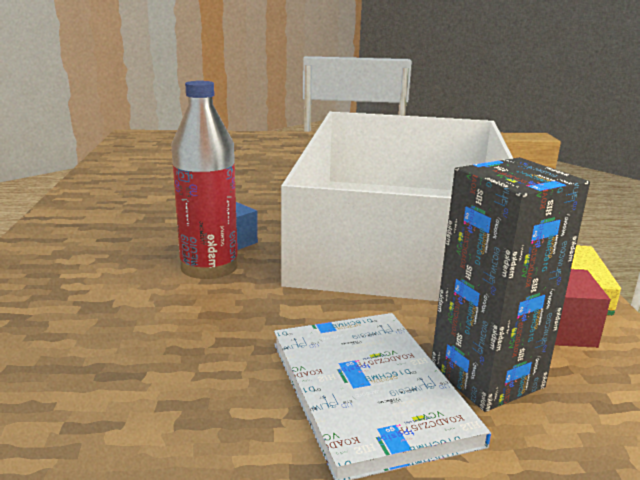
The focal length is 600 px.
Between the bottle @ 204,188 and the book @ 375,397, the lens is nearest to the book.
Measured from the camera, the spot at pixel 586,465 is 0.445 metres away.
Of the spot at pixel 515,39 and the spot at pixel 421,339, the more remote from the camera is the spot at pixel 515,39.
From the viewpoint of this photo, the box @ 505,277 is 0.446 metres away.
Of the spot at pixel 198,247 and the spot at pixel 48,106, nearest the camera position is the spot at pixel 198,247.
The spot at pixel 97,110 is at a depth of 3.740 metres.
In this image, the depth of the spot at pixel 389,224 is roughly 0.636 metres.
